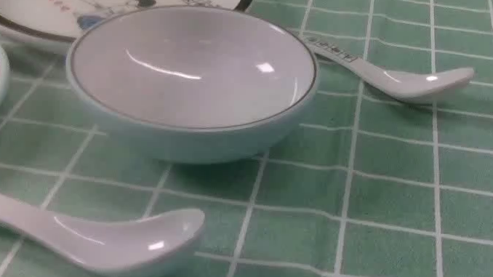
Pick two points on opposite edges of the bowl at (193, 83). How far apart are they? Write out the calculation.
Real size ≈ 12.0 cm
Edges: (70, 84), (317, 84)
Size in the image = 317 - 70 = 247 px
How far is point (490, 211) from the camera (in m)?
0.35
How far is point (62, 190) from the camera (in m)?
0.33
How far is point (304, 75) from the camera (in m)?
0.35
